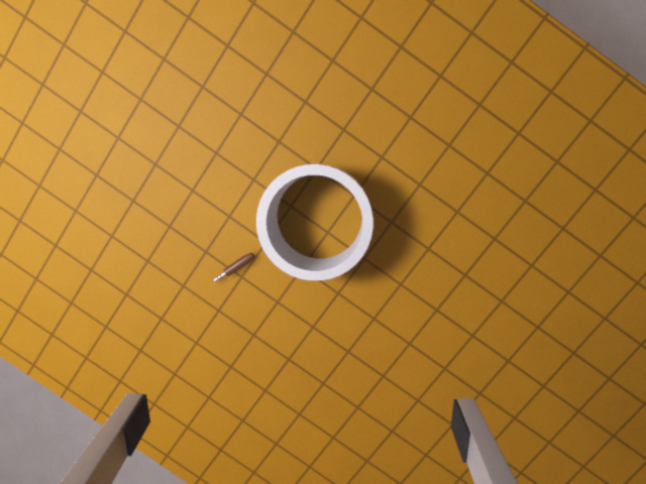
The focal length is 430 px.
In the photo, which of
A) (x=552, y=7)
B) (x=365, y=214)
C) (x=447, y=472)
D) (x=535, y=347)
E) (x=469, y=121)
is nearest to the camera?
(x=365, y=214)

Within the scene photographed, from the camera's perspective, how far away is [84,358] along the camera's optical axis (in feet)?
1.403

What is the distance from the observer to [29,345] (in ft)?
1.410

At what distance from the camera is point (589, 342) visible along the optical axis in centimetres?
38.5

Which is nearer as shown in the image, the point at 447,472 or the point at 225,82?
the point at 225,82

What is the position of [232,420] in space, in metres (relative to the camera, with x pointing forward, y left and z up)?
(0.426, 0.089, -0.176)

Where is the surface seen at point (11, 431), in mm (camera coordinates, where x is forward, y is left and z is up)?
(1298, 932, -566)

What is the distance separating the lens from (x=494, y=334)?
39.1 centimetres

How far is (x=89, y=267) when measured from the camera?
0.411 meters

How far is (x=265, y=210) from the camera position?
13.36 inches

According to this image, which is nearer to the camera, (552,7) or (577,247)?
(577,247)

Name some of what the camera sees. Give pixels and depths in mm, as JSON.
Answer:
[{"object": "plug", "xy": [235, 266], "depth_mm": 391}]

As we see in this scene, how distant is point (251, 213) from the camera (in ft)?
1.279

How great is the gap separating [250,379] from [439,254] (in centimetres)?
21.4

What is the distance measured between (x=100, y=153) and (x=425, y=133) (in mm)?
289

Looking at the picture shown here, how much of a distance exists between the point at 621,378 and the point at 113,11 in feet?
1.800

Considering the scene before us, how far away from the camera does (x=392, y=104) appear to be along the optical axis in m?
0.365

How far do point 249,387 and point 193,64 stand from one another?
300 mm
